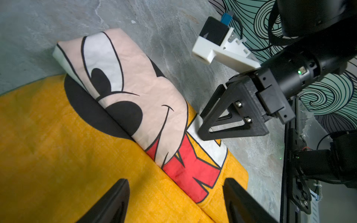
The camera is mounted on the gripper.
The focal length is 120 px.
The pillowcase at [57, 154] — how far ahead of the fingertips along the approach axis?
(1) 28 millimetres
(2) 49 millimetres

1

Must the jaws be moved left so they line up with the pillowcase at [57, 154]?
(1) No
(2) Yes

2

